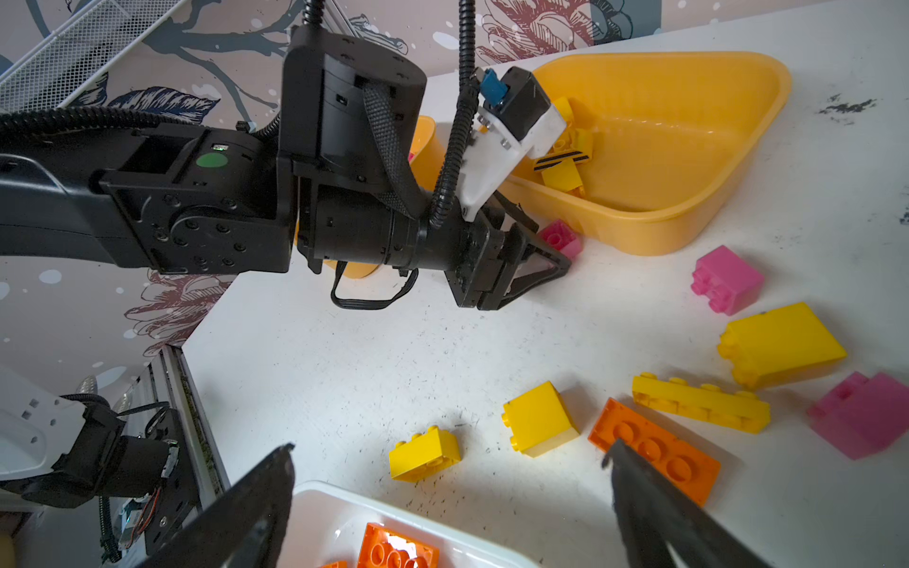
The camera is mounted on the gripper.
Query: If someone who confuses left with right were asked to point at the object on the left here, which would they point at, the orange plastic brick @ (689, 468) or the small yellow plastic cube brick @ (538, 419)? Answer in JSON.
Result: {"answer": "the orange plastic brick"}
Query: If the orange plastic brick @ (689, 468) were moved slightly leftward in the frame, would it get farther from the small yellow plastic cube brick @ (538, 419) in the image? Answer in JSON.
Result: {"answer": "no"}
